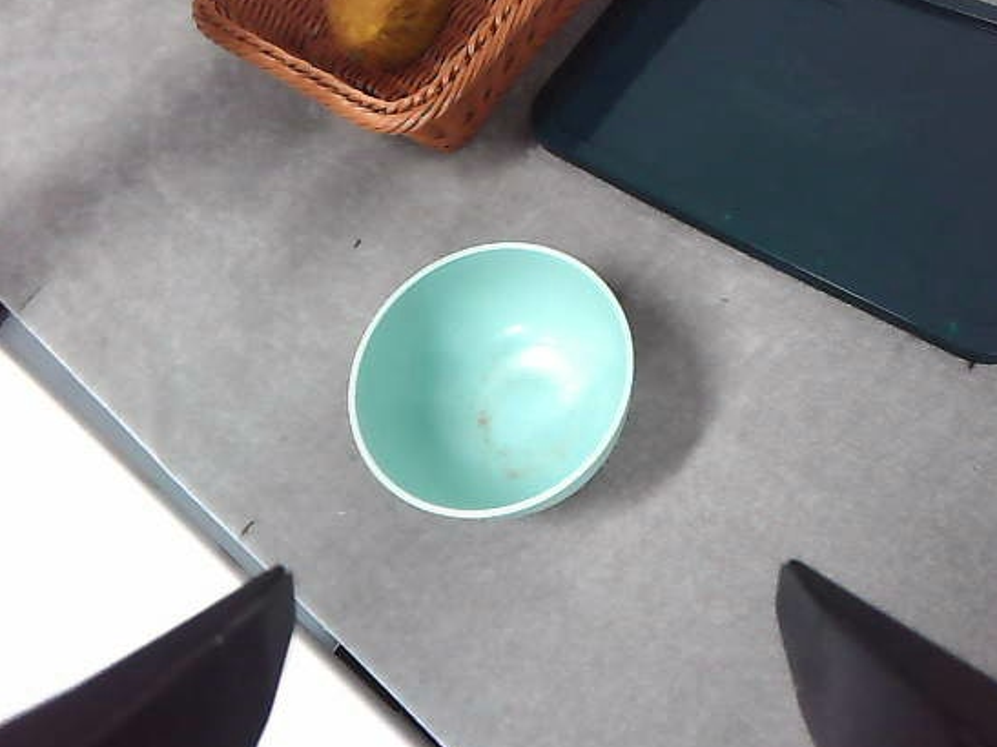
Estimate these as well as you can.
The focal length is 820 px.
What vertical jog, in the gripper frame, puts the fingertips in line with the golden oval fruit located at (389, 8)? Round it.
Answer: The gripper should go 10 cm up.
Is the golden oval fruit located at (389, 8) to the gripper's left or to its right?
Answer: Left for the golden oval fruit located at (389, 8).
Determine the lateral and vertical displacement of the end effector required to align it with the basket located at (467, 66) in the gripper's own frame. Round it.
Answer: It's 3 cm left and 8 cm up.
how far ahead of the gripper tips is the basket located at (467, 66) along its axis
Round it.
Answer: About 31 cm.
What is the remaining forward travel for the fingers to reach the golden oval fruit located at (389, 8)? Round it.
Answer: About 36 cm.
